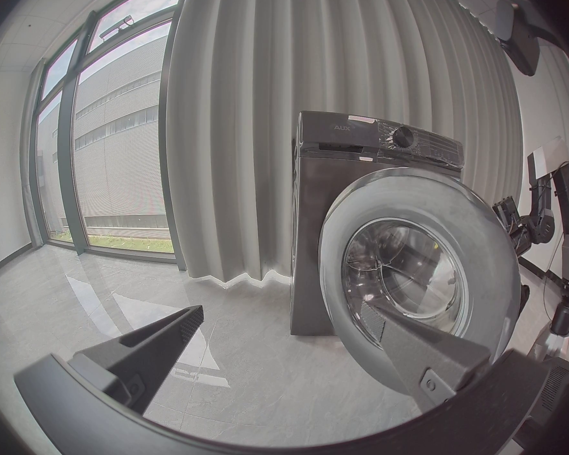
### Of point x=166, y=330 and point x=154, y=239, which lies nearer to the camera?
Point x=166, y=330.

### Of point x=326, y=130 and point x=278, y=240, which lies nearer to the camera?
Point x=326, y=130.

### Of point x=261, y=234 and point x=153, y=227, which lies nearer to the camera?
Point x=261, y=234.

### Using depth, how far is point x=153, y=227 from point x=154, y=239? [centimeters]
Approx. 11.4 cm.

### camera to point x=137, y=259 distance pls
[centimeters]
Approx. 114.0 cm.

